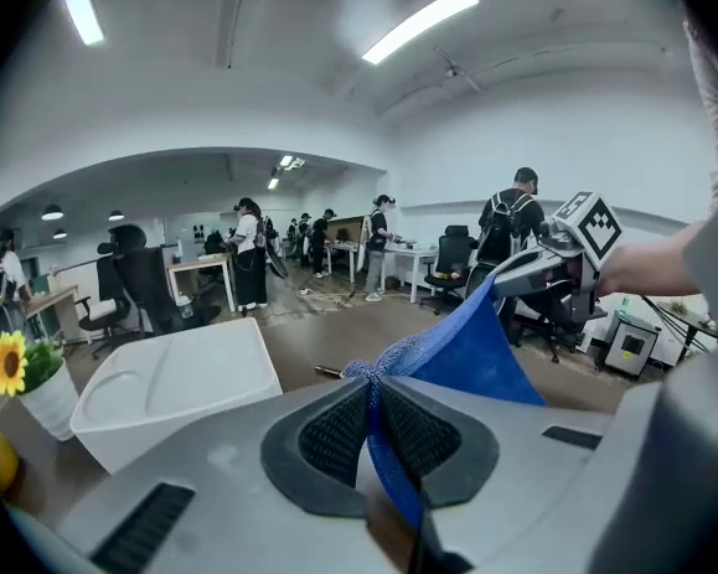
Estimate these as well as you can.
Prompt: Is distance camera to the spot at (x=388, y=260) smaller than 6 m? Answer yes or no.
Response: yes

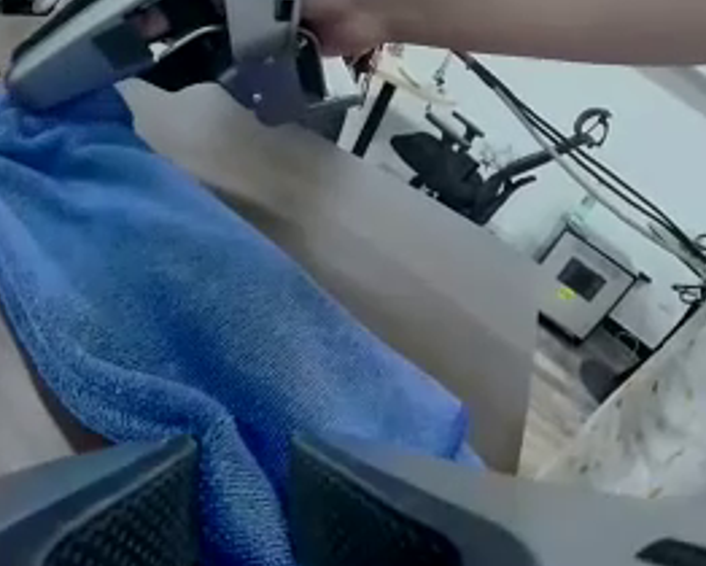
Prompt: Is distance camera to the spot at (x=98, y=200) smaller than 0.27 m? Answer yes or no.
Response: yes

